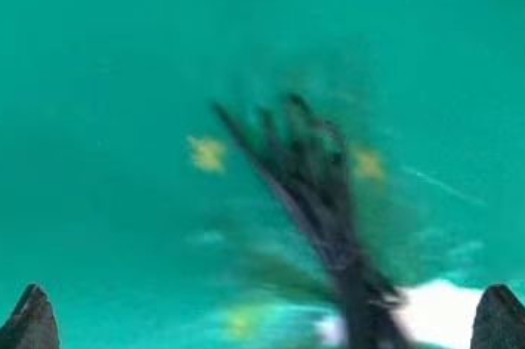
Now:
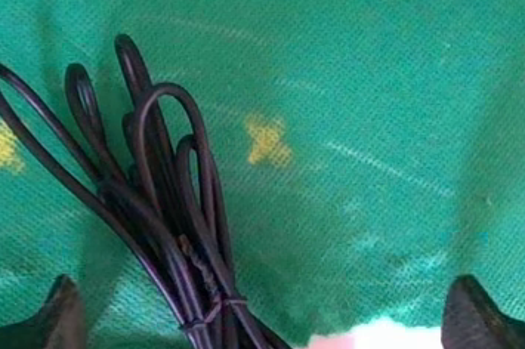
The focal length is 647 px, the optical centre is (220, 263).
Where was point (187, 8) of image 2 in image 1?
[320, 80]
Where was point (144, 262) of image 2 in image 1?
[297, 229]
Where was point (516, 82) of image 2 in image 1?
[524, 137]
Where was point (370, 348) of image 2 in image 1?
[434, 298]
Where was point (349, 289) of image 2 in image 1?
[420, 260]
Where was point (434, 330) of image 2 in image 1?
[475, 290]
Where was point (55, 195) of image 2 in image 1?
[239, 188]
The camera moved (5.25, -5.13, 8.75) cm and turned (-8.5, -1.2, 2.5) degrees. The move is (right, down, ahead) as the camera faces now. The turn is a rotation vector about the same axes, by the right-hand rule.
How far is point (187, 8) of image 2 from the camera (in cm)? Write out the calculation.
Same point in image 1: (320, 80)
Lens distortion: small
Without the rotation = (320, 80) rotated by (8.5, 1.2, -2.5) degrees = (329, -35)
Disparity in x = 329 - 187 = 142 px
Pixels from centre = 329 - 220 = 109 px
Depth = (focal length * move right - pixels from centre * move ahead) / disparity = (647 * 5.25 - 109 * 8.75) / 142 = (3396.75 - 953.75) / 142 = 2443 / 142 = 17.2 cm
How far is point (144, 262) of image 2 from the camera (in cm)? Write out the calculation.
Same point in image 1: (297, 229)
Lens distortion: small
Without the rotation = (297, 229) rotated by (8.5, 1.2, -2.5) degrees = (309, 127)
Disparity in x = 309 - 144 = 165 px
Pixels from centre = 309 - 220 = 89 px
Depth = (focal length * move right - pixels from centre * move ahead) / disparity = (647 * 5.25 - 89 * 8.75) / 165 = (3396.75 - 778.75) / 165 = 2618 / 165 = 15.9 cm
